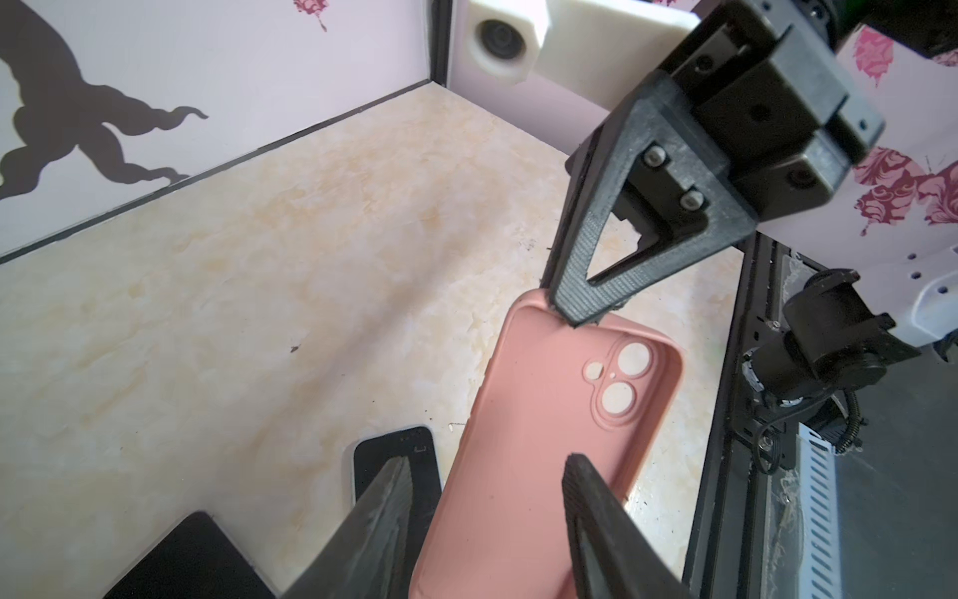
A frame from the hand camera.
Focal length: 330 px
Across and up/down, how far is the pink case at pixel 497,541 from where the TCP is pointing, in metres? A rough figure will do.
Right by 0.01 meters / down by 0.07 meters.
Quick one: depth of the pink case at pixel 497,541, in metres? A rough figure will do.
Roughly 0.15 meters.
